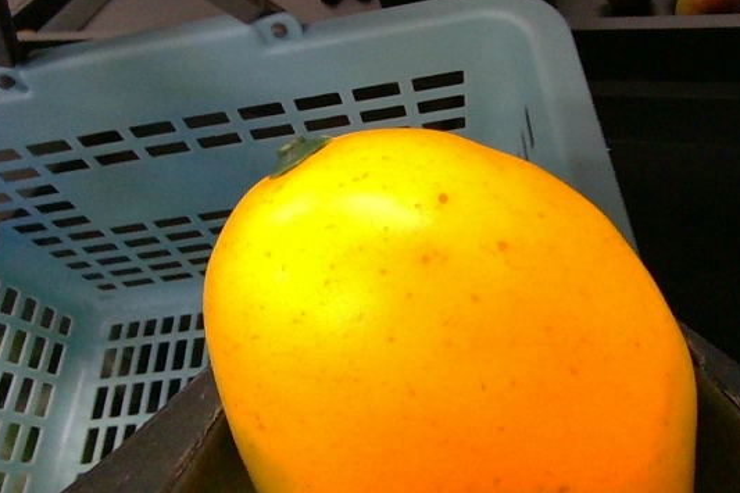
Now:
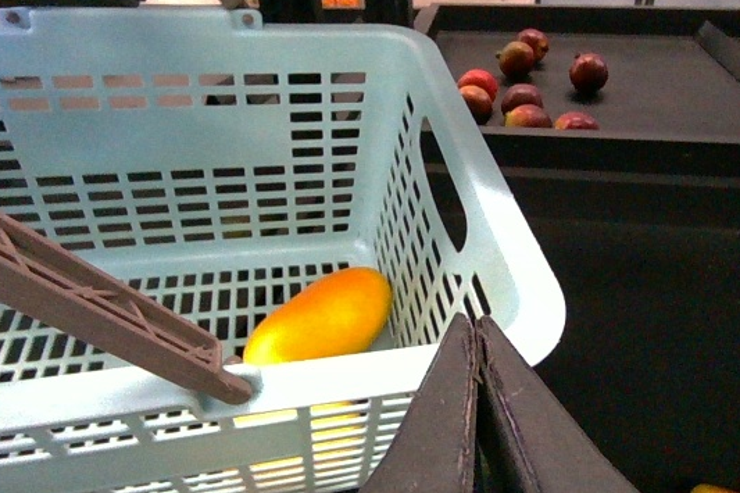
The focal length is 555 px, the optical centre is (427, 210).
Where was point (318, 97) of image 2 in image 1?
[401, 111]
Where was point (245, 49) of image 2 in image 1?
[280, 70]
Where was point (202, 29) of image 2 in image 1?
[222, 55]
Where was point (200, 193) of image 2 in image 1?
hidden
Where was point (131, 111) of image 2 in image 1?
[173, 158]
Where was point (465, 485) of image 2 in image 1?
on the gripper
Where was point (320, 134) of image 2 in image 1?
hidden
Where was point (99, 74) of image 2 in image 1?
[121, 127]
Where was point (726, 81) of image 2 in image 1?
out of view
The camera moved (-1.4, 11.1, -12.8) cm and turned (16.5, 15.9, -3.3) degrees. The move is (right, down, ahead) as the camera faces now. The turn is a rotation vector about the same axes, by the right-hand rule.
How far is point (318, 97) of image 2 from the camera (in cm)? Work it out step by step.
Same point in image 1: (401, 111)
Lens distortion: small
Without the rotation = (401, 111) rotated by (-16.5, -15.9, 3.3) degrees = (242, 266)
Shift in y = 266 - 97 = 169 px
Pixels from centre = 266 - 210 = 56 px
Depth = (focal length · move down - pixels from centre · move ahead) / shift = (555 · 11.1 - 56 · (-12.8)) / 169 = (6160.5 - (-716.8)) / 169 = 6877.3 / 169 = 40.7 cm
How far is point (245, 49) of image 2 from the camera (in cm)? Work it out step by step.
Same point in image 1: (280, 70)
Lens distortion: small
Without the rotation = (280, 70) rotated by (-16.5, -15.9, 3.3) degrees = (110, 213)
Shift in y = 213 - 49 = 164 px
Pixels from centre = 213 - 210 = 3 px
Depth = (focal length · move down - pixels from centre · move ahead) / shift = (555 · 11.1 - 3 · (-12.8)) / 164 = (6160.5 - (-38.4)) / 164 = 6198.9 / 164 = 37.8 cm
